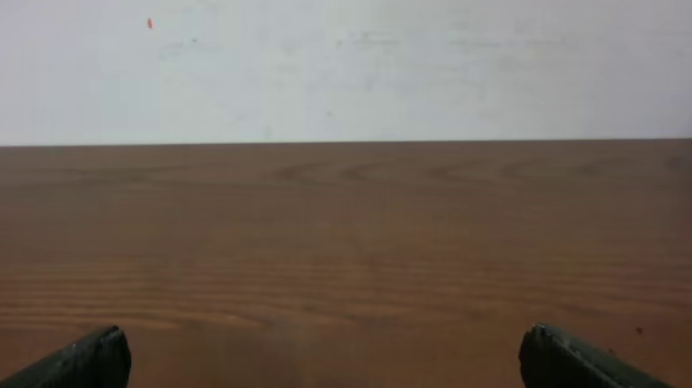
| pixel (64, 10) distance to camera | 0.51 meters |
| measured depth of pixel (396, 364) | 0.29 meters |
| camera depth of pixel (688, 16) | 0.58 meters |
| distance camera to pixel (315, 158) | 0.57 meters |
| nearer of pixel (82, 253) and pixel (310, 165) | Pixel (82, 253) |
